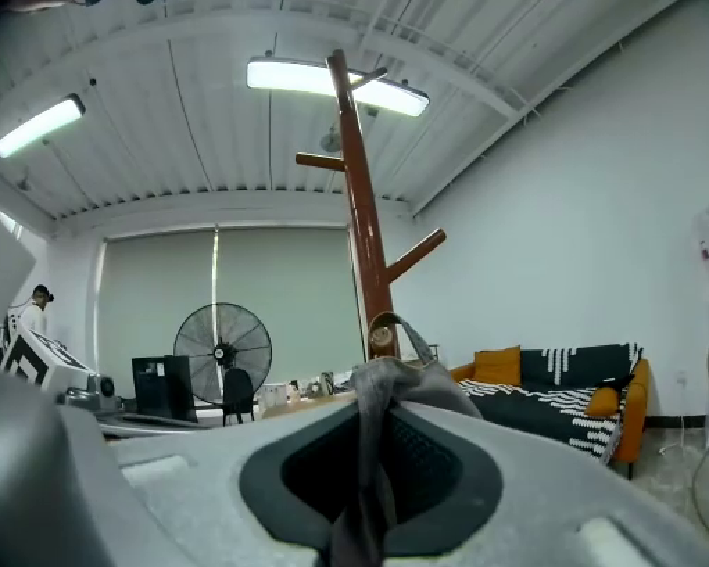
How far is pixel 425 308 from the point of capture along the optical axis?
2.67 meters

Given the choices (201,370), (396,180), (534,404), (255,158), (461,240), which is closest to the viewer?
(534,404)

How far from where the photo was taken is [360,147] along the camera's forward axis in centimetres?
27.6

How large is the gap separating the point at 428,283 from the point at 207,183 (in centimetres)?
302.5

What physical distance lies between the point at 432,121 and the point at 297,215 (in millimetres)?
1814

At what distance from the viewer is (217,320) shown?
152.5 centimetres

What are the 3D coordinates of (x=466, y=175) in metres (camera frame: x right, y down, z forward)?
(1.261, -1.281, 2.087)

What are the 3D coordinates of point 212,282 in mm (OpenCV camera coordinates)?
(-1672, -35, 2292)

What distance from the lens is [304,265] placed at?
2640mm

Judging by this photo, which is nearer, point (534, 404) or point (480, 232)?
point (534, 404)

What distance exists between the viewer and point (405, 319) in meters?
2.56

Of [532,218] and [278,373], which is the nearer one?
[532,218]

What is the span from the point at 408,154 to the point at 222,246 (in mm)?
2415

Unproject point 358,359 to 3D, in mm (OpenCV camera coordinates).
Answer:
(39, 947, 2509)

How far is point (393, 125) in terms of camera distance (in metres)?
1.72

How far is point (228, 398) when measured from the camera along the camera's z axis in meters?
1.62

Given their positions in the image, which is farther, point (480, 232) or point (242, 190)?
point (242, 190)

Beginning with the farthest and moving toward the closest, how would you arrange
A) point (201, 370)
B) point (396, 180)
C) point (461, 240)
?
point (396, 180) → point (461, 240) → point (201, 370)

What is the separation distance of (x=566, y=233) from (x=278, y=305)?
2.92 m

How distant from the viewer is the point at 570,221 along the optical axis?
1090mm

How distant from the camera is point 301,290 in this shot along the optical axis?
2557 millimetres

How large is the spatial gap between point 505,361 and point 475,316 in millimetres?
618

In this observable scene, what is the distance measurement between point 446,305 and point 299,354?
6.225 feet
